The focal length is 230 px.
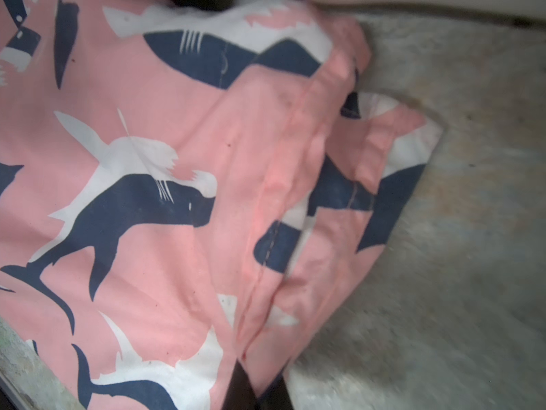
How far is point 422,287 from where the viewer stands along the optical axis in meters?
0.11

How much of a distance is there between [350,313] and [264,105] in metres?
0.10

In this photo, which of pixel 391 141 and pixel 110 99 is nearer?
pixel 391 141

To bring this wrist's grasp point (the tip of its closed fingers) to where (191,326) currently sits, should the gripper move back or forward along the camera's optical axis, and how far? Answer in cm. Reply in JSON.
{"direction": "forward", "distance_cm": 2.0}

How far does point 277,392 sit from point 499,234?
105 mm

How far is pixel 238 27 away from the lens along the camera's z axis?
0.09 m

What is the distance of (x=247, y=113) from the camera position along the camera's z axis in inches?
3.24

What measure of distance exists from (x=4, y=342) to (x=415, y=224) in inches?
13.03

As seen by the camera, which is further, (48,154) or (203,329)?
(48,154)

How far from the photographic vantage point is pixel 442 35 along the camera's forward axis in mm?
110

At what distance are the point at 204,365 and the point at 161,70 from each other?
13.4 centimetres

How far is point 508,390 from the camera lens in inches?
3.82

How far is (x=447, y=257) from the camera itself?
0.10 metres

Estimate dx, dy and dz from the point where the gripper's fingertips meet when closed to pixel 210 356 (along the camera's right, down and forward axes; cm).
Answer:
(-2.1, 1.4, 1.7)

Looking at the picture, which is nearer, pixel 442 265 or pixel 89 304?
pixel 442 265

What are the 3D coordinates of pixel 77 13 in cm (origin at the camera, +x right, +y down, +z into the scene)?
(-11.0, -10.1, 12.5)

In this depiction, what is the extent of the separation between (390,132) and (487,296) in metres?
0.07

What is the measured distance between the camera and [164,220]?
11.7 cm

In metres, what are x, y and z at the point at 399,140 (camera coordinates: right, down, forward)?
(0.050, -0.024, 0.100)

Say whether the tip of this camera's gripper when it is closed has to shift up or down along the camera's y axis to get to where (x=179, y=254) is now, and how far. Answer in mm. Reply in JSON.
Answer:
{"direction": "up", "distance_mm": 32}

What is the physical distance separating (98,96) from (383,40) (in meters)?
0.15

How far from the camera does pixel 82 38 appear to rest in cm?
12.3

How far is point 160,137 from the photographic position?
4.19 inches

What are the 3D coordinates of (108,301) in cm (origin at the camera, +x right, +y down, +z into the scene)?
(-9.8, 5.3, 12.4)

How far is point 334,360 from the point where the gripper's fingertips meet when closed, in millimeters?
48
